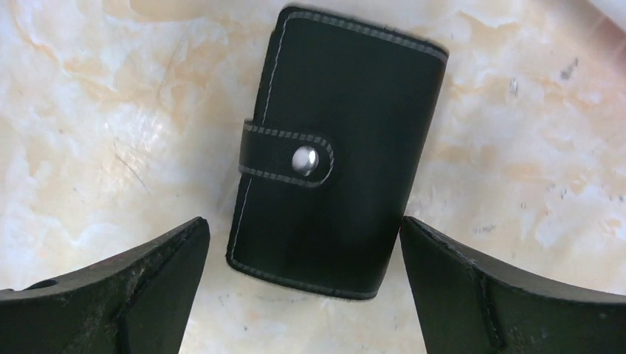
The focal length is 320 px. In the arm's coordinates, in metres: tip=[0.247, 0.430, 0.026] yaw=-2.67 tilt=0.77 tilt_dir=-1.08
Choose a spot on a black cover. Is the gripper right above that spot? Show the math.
Black cover: pixel (353, 75)
Spot straight below the gripper: (304, 223)
Error right in the picture ~ 0.019 m
Error up in the picture ~ 0.061 m
Picture right, in the arm's axes = (cos(yaw), sin(yaw)) = (cos(-2.67), sin(-2.67)) = (-0.891, -0.454)
Picture up, in the arm's axes = (-sin(yaw), cos(yaw)) = (0.454, -0.891)
Move = error right * picture right + error up * picture up = 0.019 * (-0.891, -0.454) + 0.061 * (0.454, -0.891) = (0.011, -0.063) m
New position = tip + move = (0.247, 0.430) + (0.011, -0.063) = (0.258, 0.367) m
Distance to move = sqrt(0.011**2 + (-0.063)**2) = 0.064 m
Lined up (within 0.02 m)? 0.064 >= 0.02, so no
